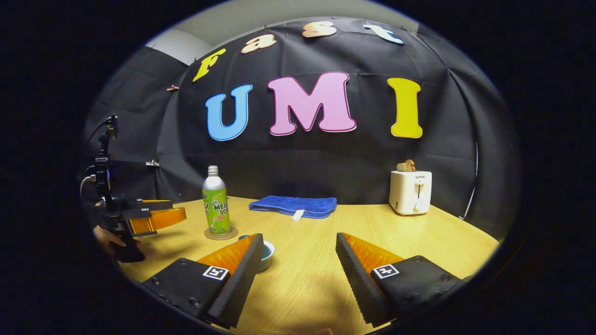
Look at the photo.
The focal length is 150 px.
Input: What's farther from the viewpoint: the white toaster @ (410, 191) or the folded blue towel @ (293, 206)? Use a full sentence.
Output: Between the white toaster @ (410, 191) and the folded blue towel @ (293, 206), the one lying at greater depth is the folded blue towel.
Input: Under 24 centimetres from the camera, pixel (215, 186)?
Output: No
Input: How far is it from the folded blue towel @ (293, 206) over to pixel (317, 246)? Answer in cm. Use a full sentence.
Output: Taking depth into account, the folded blue towel @ (293, 206) and pixel (317, 246) are 31.7 centimetres apart.
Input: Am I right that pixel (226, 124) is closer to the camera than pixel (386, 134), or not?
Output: No
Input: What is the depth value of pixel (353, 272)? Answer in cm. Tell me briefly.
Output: Along the camera's viewing axis, pixel (353, 272) is 7.6 centimetres out.
